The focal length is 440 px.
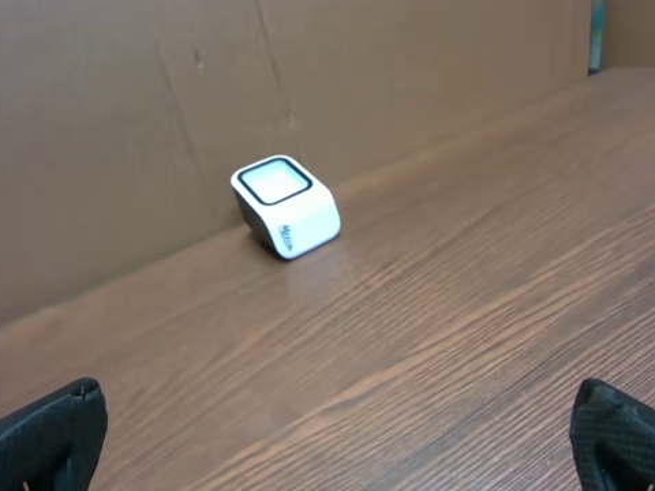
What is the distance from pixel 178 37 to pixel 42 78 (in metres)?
0.160

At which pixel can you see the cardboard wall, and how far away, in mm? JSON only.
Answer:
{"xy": [97, 111], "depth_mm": 532}

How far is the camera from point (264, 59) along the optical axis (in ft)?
1.969

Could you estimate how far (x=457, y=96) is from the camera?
2.522ft

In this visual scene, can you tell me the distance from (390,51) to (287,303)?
1.480ft

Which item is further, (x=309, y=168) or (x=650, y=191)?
(x=309, y=168)

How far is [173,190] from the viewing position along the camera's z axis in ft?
1.975

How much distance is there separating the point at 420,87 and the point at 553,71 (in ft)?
1.056

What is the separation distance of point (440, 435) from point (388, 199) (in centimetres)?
38.0

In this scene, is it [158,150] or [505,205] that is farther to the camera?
[158,150]

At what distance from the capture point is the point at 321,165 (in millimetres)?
692

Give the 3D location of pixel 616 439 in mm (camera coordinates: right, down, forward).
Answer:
(49, 33, 74)

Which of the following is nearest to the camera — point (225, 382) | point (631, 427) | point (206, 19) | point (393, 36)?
point (631, 427)

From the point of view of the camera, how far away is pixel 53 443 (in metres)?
0.080

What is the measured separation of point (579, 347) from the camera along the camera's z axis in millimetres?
314

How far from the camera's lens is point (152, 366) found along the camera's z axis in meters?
0.409

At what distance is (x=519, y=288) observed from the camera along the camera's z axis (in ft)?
1.260

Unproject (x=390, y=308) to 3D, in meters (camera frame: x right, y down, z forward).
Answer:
(0.057, 0.058, 0.402)
